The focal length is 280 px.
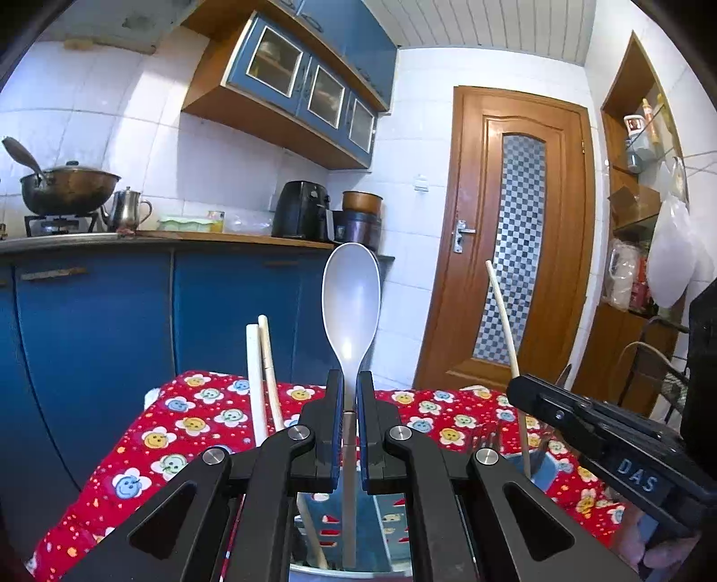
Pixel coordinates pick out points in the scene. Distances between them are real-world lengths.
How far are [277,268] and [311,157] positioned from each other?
972mm

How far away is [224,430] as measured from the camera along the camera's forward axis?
0.271 meters

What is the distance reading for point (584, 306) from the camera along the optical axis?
108.0cm

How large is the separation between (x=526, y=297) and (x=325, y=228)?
1.073 m

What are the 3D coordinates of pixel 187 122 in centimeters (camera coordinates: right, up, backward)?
(-67.0, 74.9, -78.8)

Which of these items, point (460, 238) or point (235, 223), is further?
point (460, 238)

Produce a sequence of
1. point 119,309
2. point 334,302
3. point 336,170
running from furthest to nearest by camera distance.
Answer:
point 336,170, point 119,309, point 334,302

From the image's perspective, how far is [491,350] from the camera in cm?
136.6

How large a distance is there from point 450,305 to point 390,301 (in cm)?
35.8

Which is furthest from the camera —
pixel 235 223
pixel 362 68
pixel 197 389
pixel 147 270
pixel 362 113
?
pixel 362 113

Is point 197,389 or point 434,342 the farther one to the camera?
point 434,342

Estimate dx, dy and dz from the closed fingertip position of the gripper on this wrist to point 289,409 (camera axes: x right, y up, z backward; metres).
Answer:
(-0.083, -0.101, -0.212)

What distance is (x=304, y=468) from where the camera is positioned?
0.226 ft

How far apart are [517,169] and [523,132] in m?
0.249

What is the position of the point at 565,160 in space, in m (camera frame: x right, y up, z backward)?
(1.161, 0.799, -1.009)

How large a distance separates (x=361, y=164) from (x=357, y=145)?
0.138 metres

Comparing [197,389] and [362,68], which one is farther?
[362,68]

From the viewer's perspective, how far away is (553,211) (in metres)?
1.106

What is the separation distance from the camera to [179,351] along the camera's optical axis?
0.564 m

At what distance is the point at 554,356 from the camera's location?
3.887 ft

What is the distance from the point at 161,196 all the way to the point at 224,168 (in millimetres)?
332

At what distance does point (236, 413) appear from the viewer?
30.9 centimetres

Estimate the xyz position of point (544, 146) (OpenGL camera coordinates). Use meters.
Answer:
(1.054, 0.883, -1.056)

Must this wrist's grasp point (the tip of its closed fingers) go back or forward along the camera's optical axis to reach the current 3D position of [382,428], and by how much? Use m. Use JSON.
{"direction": "back", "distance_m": 0.047}

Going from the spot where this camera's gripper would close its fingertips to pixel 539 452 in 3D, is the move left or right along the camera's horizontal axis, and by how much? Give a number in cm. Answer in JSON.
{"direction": "right", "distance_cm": 13.4}

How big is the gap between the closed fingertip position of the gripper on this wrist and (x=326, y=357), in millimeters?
1096

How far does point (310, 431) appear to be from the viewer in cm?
7.9
